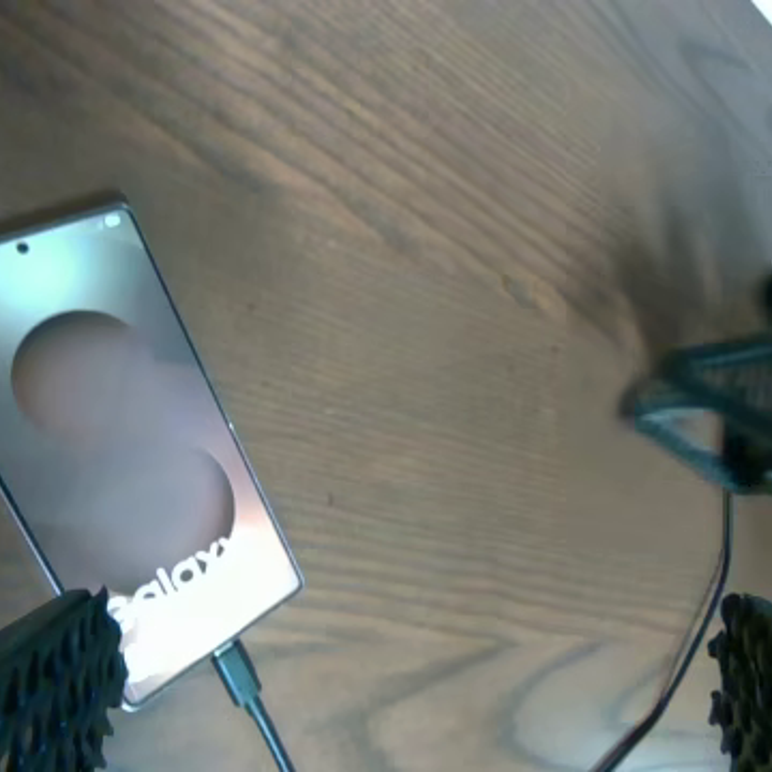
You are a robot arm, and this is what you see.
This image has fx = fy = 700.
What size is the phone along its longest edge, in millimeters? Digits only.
161
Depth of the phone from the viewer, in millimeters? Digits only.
225
